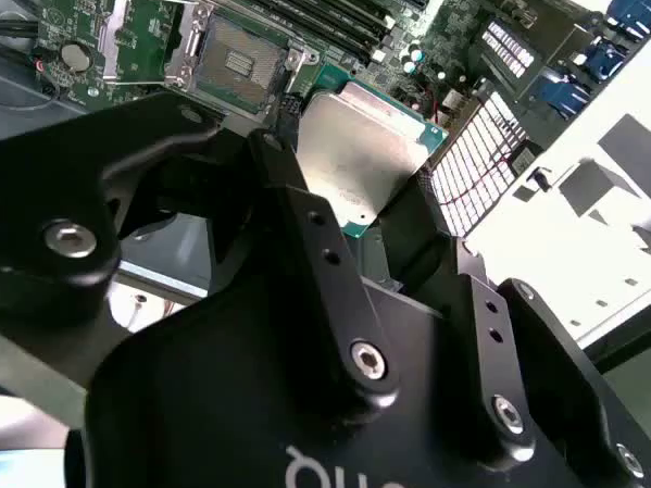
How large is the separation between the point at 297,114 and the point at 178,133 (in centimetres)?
5.1

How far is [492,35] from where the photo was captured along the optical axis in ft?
0.909

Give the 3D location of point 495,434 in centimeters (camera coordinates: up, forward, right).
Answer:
(-3.1, 7.0, 2.8)

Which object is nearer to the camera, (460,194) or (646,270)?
(460,194)

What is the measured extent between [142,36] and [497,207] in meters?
0.273

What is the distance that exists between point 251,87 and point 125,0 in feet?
0.336

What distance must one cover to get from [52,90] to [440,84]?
0.991 ft

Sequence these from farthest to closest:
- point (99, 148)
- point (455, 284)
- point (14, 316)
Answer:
1. point (455, 284)
2. point (99, 148)
3. point (14, 316)

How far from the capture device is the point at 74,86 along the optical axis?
0.335m

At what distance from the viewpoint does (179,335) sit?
6.4cm

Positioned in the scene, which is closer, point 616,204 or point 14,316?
point 14,316

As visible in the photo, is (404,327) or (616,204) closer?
(404,327)

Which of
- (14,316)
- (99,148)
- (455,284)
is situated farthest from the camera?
(455,284)

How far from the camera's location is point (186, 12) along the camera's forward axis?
0.290 m

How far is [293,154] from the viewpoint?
0.377ft

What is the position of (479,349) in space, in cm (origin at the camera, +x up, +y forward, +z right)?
(-2.1, 8.6, 3.1)

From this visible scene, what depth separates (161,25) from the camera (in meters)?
0.303

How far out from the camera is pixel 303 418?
6.3 cm

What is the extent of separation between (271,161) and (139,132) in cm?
3.0

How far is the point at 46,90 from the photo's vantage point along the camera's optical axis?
1.083 ft

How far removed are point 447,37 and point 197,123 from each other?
0.848 ft

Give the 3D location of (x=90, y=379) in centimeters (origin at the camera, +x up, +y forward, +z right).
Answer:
(-1.9, 6.0, -3.3)

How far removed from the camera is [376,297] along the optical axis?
0.093m
